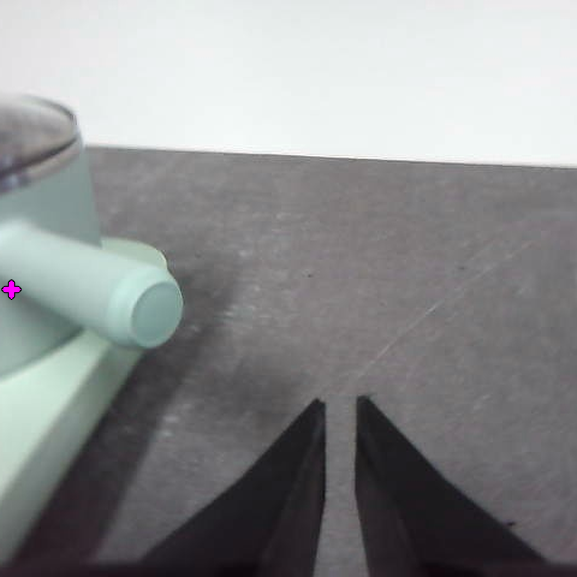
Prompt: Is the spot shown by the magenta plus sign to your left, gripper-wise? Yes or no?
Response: yes

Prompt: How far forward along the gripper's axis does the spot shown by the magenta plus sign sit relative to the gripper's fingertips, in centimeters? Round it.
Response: ~11 cm

